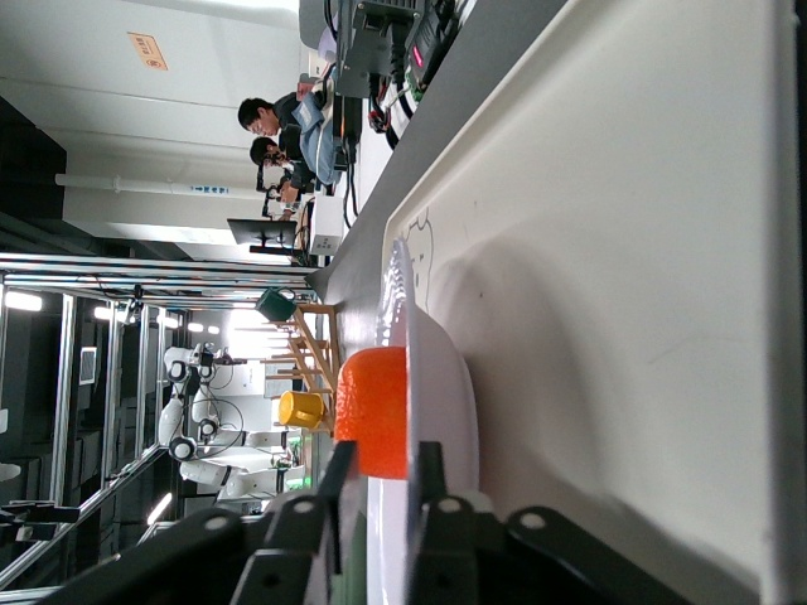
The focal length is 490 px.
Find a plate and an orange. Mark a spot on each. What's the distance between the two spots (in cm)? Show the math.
Plate: at (441, 403), depth: about 18.7 cm
Orange: at (371, 390), depth: about 21.2 cm
Gap across the image: about 2.9 cm
Depth gap = 21.2 - 18.7 = 2.5 cm
Straight-line distance = sqrt(gap across the image^2 + depth gap^2) = sqrt(2.9^2 + 2.5^2) = 3.8 cm
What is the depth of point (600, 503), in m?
0.140
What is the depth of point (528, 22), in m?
0.202
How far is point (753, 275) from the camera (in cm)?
9.6
